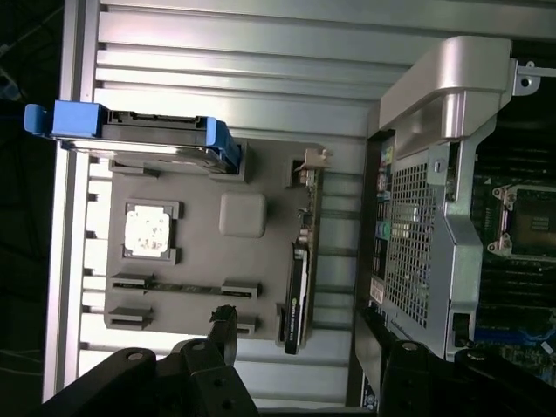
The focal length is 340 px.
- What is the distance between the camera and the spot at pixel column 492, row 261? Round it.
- Approx. 34 centimeters
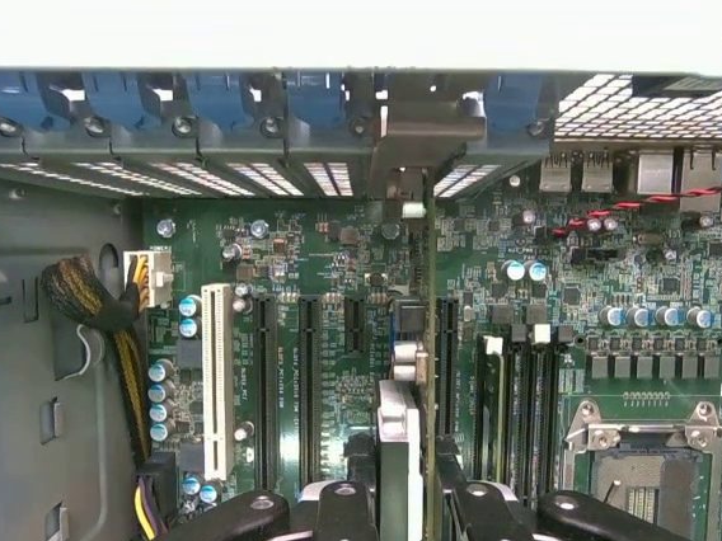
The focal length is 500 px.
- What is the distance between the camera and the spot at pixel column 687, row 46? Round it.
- Approx. 8 centimeters
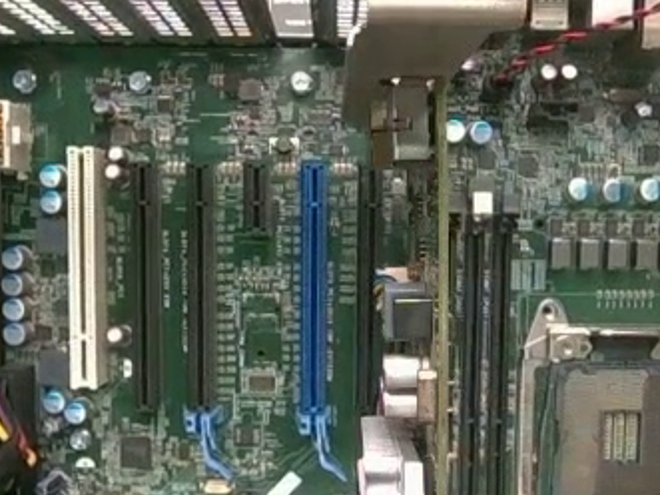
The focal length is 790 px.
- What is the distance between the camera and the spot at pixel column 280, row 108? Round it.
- Approx. 29 centimeters
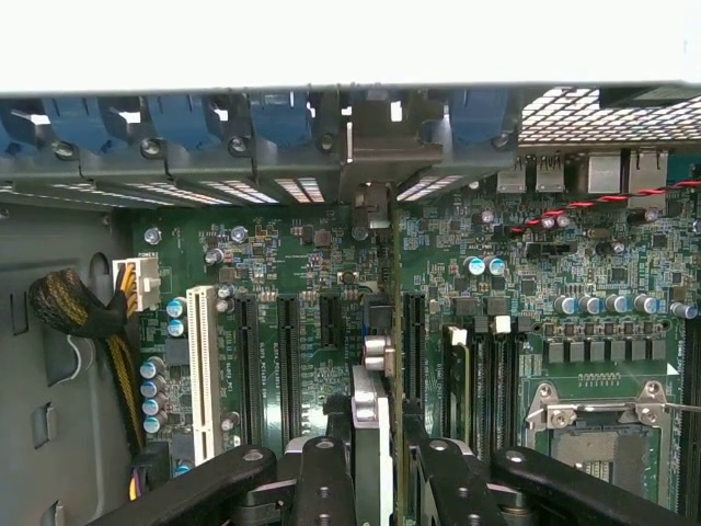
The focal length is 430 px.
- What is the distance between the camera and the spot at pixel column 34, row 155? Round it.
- Approx. 10 centimeters
